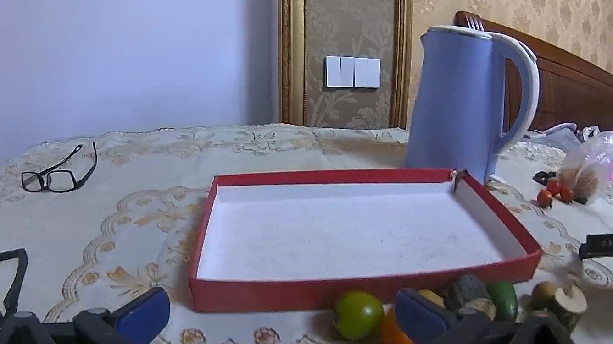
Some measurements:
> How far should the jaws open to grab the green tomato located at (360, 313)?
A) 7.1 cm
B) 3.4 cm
B)
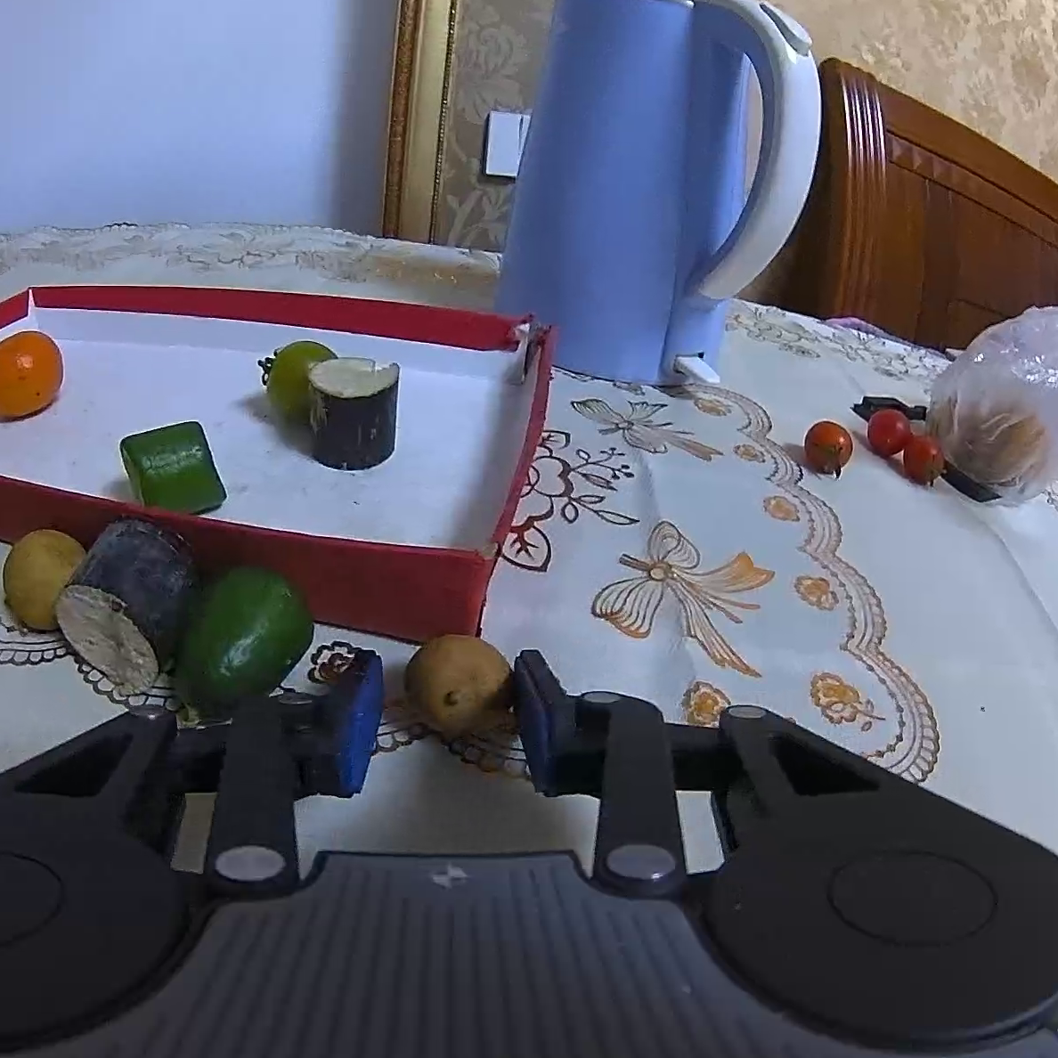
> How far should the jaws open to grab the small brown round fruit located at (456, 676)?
2.3 cm
